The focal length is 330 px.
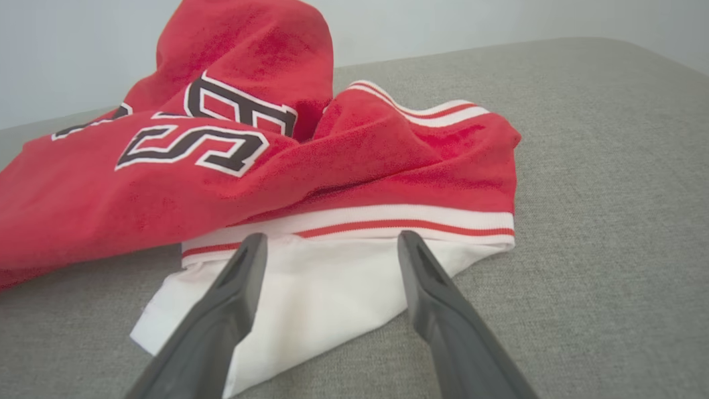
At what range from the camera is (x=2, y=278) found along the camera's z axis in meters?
0.163

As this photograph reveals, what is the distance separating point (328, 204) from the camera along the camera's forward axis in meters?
0.170

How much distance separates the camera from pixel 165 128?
0.158 meters

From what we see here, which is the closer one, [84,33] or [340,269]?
[340,269]

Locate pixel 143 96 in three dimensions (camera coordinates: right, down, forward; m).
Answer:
(-0.132, -0.065, 0.207)

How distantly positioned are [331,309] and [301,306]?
0.014 meters

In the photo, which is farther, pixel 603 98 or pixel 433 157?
pixel 603 98

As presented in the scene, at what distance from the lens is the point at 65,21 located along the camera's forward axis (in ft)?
1.725

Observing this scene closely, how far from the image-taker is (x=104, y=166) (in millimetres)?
164

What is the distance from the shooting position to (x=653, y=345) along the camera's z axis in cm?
12.1

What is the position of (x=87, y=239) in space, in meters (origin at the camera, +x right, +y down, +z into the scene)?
(-0.123, 0.018, 0.144)

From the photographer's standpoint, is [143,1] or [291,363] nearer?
[291,363]

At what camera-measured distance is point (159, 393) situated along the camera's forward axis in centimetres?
5.6

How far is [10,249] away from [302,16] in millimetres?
196

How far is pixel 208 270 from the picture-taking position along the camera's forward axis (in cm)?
16.2

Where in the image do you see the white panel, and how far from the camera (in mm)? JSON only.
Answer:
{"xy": [317, 295], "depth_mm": 149}

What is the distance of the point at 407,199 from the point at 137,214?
0.423ft

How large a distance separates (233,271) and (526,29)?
62.8 centimetres
